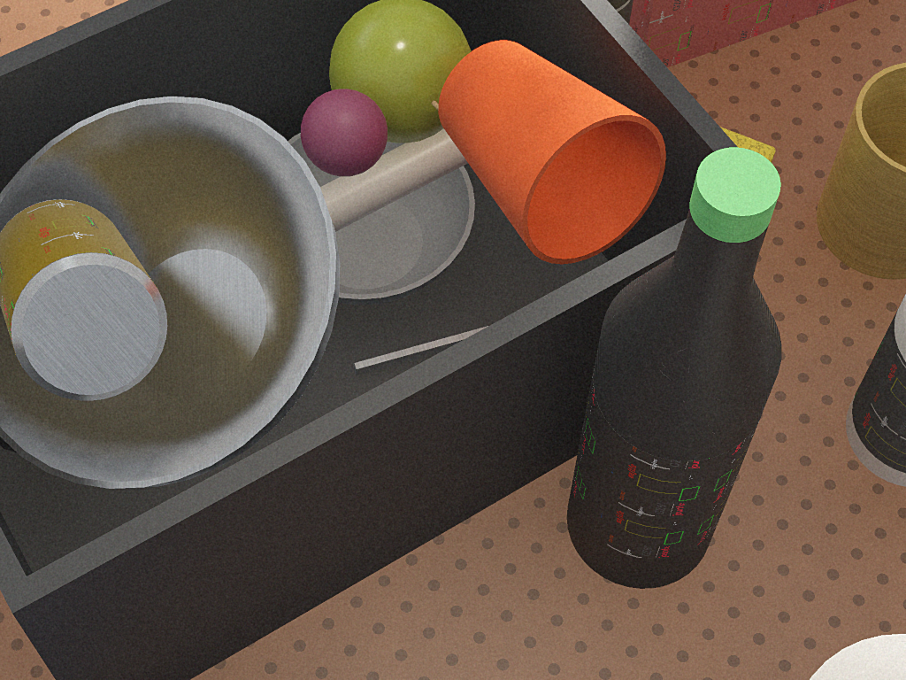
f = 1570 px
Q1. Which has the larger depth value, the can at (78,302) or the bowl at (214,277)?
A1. The bowl.

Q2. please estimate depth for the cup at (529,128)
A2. Approx. 714 millimetres.

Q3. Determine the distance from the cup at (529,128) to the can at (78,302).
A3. Approx. 215 millimetres.

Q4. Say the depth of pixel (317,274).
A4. Approx. 753 millimetres.

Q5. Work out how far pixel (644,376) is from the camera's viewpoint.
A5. Approx. 637 millimetres.

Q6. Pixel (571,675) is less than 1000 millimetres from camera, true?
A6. Yes.

